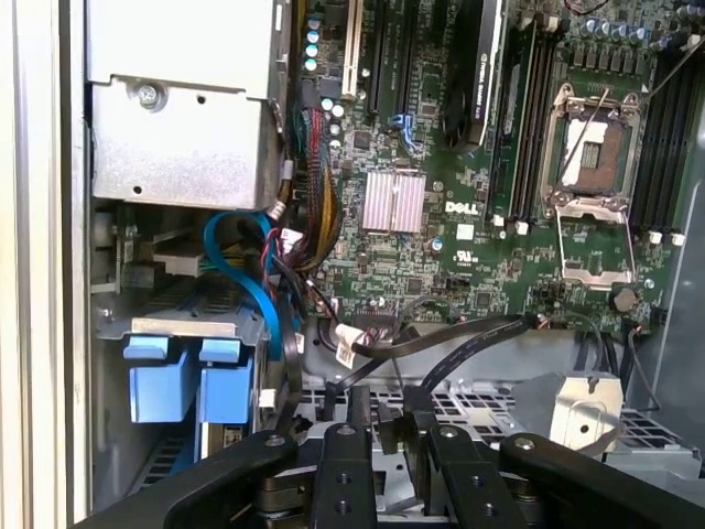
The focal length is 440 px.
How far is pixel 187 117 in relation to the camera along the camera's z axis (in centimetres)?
16.6

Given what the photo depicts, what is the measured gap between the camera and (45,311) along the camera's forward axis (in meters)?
0.326

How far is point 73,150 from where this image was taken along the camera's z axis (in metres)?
0.159

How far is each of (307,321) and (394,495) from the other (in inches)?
5.38

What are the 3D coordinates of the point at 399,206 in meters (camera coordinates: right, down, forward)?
(0.034, -0.045, 0.318)

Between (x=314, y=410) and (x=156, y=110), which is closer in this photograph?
(x=156, y=110)

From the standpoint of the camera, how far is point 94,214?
0.567ft

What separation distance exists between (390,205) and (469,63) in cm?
10.6

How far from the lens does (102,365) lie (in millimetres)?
192

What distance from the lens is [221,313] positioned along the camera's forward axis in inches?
8.17

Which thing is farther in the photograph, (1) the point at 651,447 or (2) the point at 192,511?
(1) the point at 651,447

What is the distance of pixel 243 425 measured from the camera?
20.5cm

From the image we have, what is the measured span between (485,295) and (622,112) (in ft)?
0.574

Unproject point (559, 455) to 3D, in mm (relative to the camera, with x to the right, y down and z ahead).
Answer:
(49, 45, 103)

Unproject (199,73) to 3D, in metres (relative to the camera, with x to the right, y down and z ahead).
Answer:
(-0.058, -0.074, 0.163)

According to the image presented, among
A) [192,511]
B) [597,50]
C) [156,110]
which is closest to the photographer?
[192,511]

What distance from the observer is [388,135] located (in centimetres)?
31.6

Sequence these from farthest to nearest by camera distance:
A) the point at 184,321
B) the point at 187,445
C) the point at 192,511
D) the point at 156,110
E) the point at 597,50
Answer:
1. the point at 597,50
2. the point at 187,445
3. the point at 184,321
4. the point at 156,110
5. the point at 192,511

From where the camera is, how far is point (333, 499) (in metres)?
0.083

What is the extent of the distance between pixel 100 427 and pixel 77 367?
4.3cm

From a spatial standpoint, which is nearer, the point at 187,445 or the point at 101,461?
the point at 101,461

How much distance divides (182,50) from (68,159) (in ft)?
0.191

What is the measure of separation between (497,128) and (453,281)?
11.9 cm
